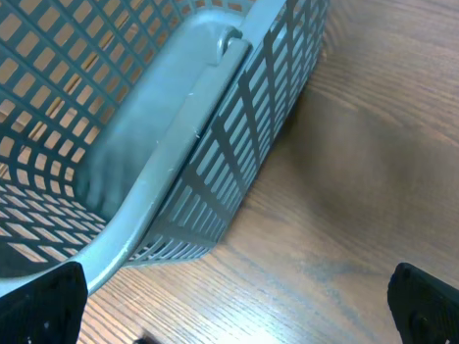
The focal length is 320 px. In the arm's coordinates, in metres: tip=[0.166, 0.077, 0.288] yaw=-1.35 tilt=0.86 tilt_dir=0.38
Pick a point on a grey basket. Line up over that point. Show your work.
Grey basket: at (107, 97)
Going straight down, the gripper lands at: (280, 295)
Offset right in the image ≈ -0.224 m
Offset up in the image ≈ 0.254 m
Image right, in the arm's axes = (cos(yaw), sin(yaw)) = (cos(-1.35), sin(-1.35)) = (0.219, -0.976)
Image up, in the arm's axes = (-sin(yaw), cos(yaw)) = (0.976, 0.219)
Move = offset right × image right + offset up × image up = -0.224 × (0.219, -0.976) + 0.254 × (0.976, 0.219) = (0.199, 0.274) m
Goal = tip + move = (0.166, 0.077) + (0.199, 0.274) = (0.365, 0.351) m
Length of the move = √(0.199² + 0.274²) = 0.339 m
Lined up already (within 0.02 m)? 0.339 ≥ 0.02, so no
